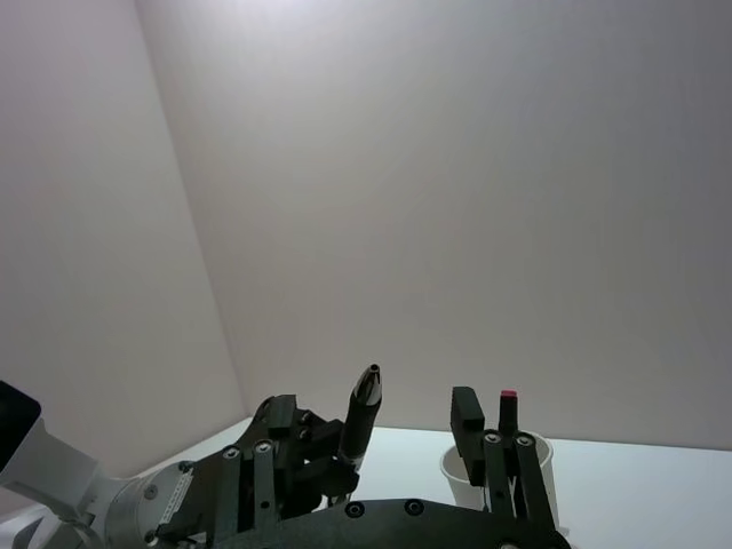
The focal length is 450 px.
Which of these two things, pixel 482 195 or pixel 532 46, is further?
pixel 482 195

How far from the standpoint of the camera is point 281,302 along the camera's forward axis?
0.852 meters

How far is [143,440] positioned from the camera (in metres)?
0.826

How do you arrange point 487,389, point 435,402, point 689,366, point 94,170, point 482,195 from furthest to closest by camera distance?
point 94,170 > point 435,402 > point 487,389 > point 482,195 > point 689,366

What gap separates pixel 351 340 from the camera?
2.507ft

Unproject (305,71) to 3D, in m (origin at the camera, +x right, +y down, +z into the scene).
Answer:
(-0.090, -0.319, 0.703)

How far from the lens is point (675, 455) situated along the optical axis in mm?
480

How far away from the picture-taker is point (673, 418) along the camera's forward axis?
49.1cm

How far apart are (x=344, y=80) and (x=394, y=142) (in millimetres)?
125

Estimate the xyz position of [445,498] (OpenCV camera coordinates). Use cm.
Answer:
(9.6, 26.0, 52.2)

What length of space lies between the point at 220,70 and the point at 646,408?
850mm

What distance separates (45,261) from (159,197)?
0.243 metres

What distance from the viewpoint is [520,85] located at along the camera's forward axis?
1.705ft

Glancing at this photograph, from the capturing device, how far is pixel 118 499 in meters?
0.288

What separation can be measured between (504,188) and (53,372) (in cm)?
75.5

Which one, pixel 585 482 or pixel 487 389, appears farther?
pixel 487 389

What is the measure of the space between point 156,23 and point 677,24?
0.917 m

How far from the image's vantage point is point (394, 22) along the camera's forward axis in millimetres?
597

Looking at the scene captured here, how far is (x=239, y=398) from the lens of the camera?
3.238 feet

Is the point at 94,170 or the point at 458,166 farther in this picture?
the point at 94,170

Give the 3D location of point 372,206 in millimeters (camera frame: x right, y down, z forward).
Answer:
(14, -104, 682)

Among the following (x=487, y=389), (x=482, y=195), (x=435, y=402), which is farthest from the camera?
(x=435, y=402)

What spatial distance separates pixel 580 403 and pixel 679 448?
0.349 feet
